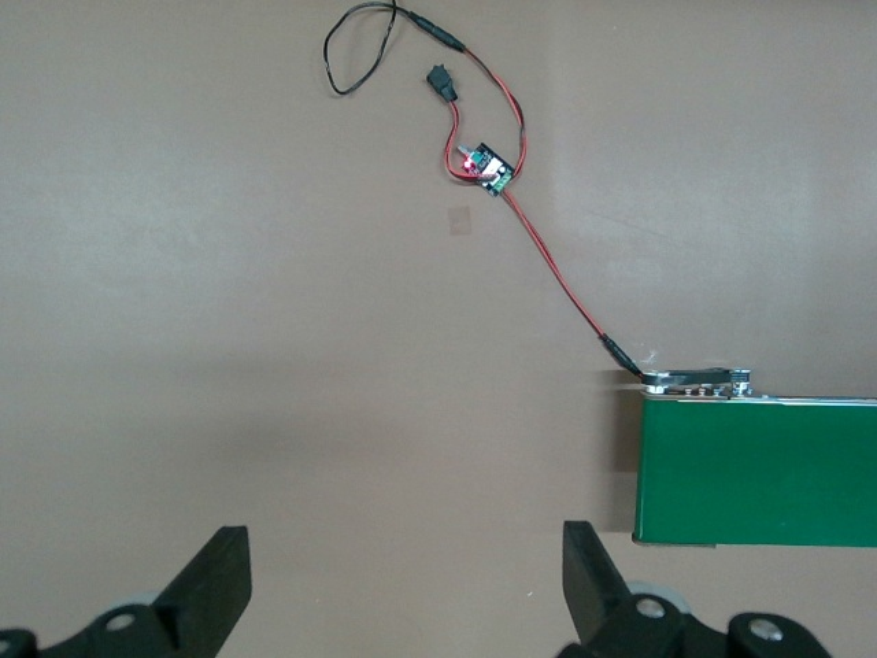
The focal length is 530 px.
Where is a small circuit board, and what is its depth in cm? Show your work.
Pixel: (483, 163)
Edge pixels: (467, 152), (506, 184)
Span in the image = sqrt((506 - 467)^2 + (184 - 152)^2) = 50 px
Real span: about 5.4 cm
Depth = focal length * real span / span in the image = 530 * 5.4 / 50 = 57.2 cm
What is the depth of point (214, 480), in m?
0.610
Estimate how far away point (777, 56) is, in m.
0.554
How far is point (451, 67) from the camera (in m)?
0.560
